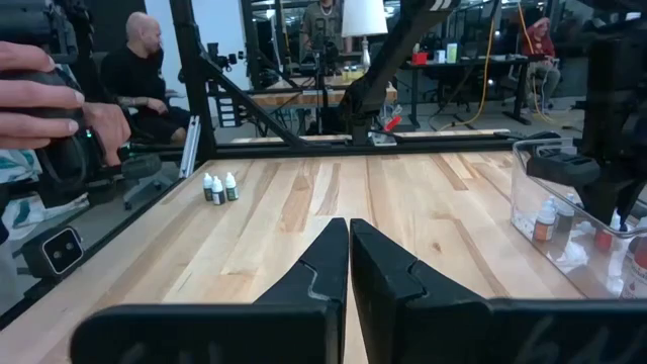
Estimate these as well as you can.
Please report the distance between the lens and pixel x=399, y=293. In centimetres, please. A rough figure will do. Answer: 6 cm
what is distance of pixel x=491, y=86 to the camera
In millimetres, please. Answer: 3536 mm
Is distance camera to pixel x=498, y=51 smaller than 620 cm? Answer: yes
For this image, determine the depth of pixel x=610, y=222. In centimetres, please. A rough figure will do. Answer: 35 cm
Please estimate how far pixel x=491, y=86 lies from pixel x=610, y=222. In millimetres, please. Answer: 3679 mm
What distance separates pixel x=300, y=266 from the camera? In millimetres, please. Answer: 74 mm
